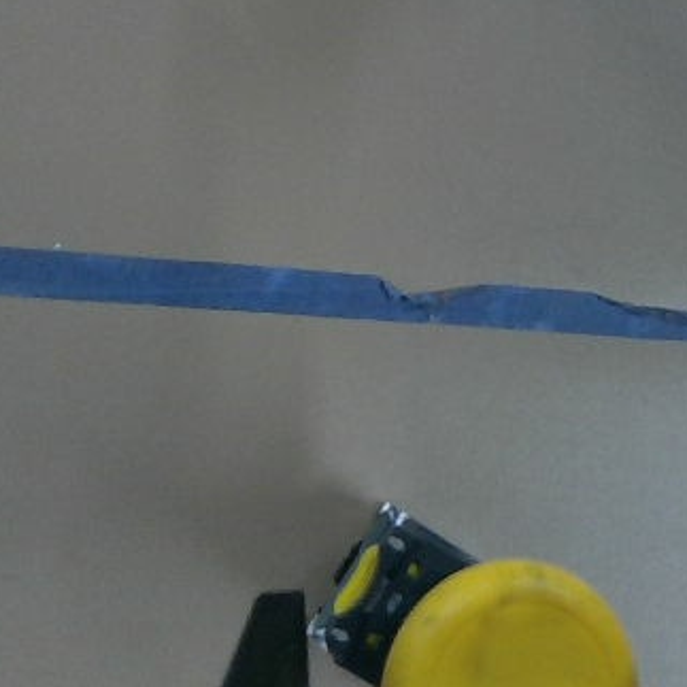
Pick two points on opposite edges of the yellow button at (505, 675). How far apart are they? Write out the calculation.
Real size ≈ 3.7 cm
Edges: (383, 675), (637, 675)
Apparent size = 637 − 383 = 254 px
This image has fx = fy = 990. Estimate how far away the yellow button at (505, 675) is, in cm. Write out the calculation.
Depth = focal length × real size / apparent size = 990 × 3.7 / 254 = 14.4 cm
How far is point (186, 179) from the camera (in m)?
0.210
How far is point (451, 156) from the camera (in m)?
0.225
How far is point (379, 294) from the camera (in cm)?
21.7
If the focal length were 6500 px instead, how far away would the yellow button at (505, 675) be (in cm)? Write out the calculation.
Depth = focal length × real size / apparent size = 6500 × 3.7 / 254 = 94.7 cm
